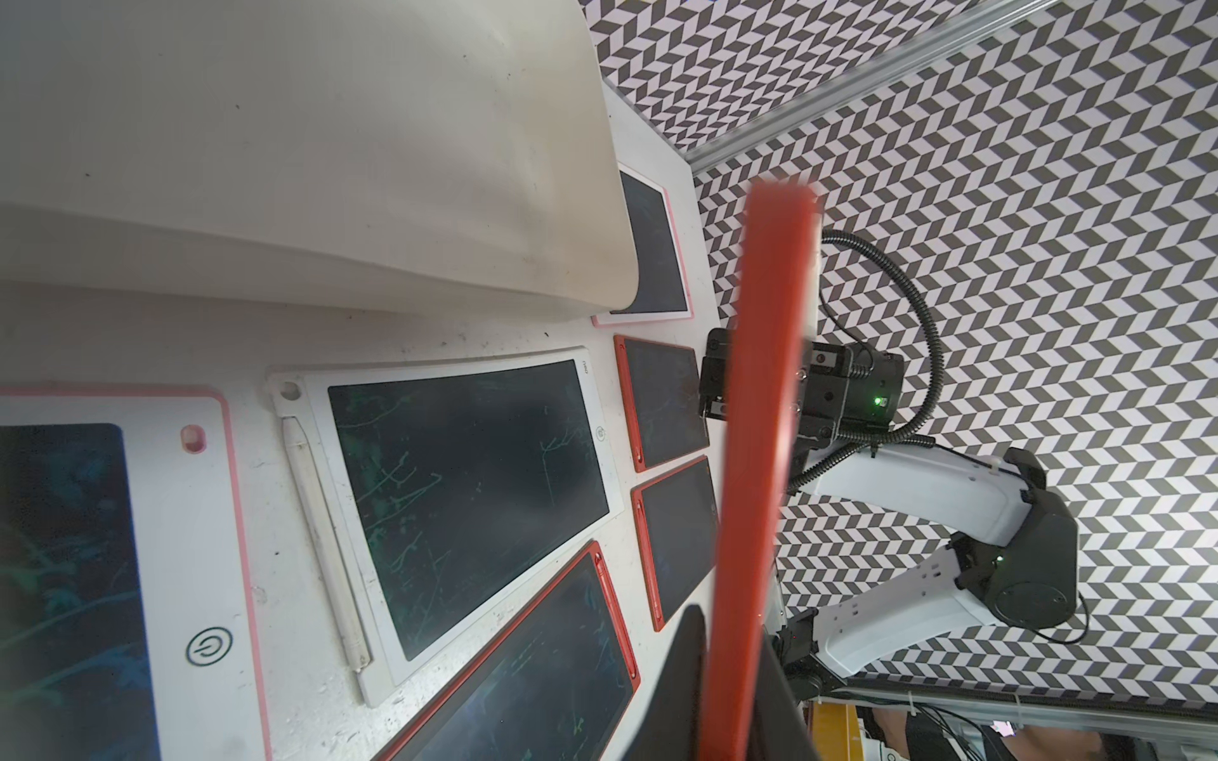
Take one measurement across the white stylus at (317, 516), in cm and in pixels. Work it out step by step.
Real span ≈ 12.3 cm
Opposite edges: (289, 417), (362, 669)
Span in pixels = √((362 − 289)² + (669 − 417)²) = 262 px
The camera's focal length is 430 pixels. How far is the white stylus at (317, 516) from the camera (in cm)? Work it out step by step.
Depth = focal length × real span / span in pixels = 430 × 12.3 / 262 = 20.2 cm
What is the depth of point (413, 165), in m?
0.25
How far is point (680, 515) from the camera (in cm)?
50.6
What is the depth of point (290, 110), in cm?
19.9
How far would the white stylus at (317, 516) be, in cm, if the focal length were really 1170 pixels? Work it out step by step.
Depth = focal length × real span / span in pixels = 1170 × 12.3 / 262 = 54.9 cm
